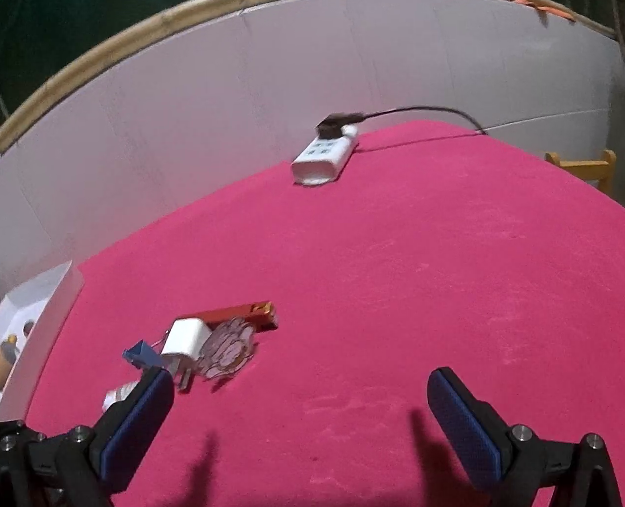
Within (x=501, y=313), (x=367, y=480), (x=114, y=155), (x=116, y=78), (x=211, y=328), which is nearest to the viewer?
(x=367, y=480)

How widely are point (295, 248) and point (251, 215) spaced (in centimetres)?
9.8

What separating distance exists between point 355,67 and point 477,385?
17.38 inches

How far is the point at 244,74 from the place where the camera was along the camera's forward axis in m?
0.361

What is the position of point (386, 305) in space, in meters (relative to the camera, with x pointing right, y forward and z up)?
(0.047, 0.186, -0.033)

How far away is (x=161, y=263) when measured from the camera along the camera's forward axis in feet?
1.034

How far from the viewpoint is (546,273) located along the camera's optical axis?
0.161 m

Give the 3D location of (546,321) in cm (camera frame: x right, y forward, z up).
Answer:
(13.9, 13.6, -3.6)

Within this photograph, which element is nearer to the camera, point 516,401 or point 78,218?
point 516,401

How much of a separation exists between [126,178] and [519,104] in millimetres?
778

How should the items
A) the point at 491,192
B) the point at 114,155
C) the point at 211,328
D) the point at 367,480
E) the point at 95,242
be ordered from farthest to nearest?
the point at 95,242 > the point at 114,155 > the point at 491,192 > the point at 211,328 > the point at 367,480

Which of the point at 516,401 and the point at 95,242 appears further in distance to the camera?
the point at 95,242

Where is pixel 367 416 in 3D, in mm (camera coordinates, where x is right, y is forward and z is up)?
(29, 134, -81)

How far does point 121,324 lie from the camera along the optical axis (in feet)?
0.815

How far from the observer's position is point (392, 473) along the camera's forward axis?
0.107 metres

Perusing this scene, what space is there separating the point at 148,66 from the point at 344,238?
354 mm

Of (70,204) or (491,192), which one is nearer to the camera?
(491,192)

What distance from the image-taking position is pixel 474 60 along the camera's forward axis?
428 mm

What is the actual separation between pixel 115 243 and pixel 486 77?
2.438 feet

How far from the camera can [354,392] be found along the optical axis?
14.6 cm

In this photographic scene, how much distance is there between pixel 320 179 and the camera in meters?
0.346

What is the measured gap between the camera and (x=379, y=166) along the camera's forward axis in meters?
0.343

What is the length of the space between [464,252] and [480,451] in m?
0.161
